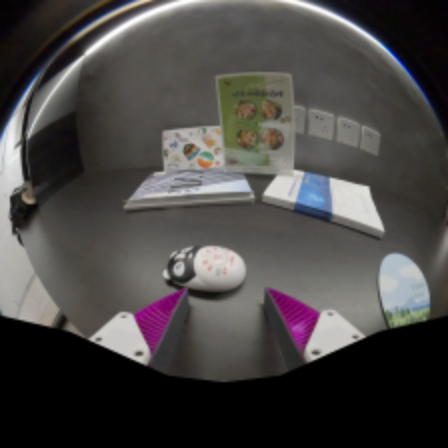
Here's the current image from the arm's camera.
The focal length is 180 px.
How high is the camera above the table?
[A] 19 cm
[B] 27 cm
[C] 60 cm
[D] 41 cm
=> [A] 19 cm
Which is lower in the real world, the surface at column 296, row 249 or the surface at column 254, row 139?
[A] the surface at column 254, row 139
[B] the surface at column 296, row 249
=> [B] the surface at column 296, row 249
